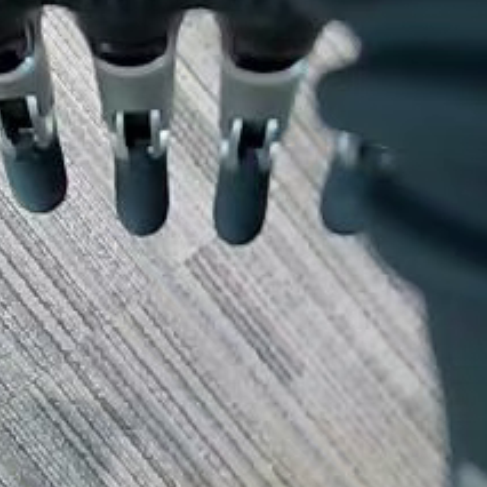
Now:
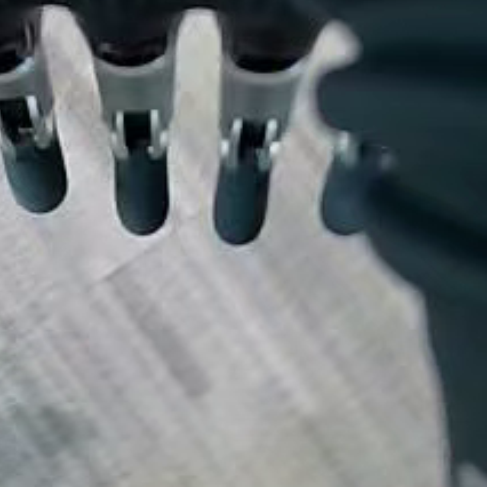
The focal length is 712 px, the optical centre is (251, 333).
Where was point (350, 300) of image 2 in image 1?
hidden
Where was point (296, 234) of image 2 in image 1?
hidden
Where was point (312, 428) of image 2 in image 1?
[412, 410]
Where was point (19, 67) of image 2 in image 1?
on the gripper
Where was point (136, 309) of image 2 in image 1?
[219, 290]
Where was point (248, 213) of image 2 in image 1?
on the gripper
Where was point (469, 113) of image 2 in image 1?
on the gripper
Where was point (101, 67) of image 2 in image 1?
on the gripper
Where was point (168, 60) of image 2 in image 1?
on the gripper
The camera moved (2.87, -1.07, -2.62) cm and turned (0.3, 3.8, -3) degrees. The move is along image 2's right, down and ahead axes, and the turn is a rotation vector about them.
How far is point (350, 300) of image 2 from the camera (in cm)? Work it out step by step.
Match in image 1: hidden, so can't triangulate
Estimated depth ~ 53.2 cm
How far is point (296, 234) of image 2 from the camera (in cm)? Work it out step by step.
Match in image 1: hidden, so can't triangulate
Estimated depth ~ 52.7 cm
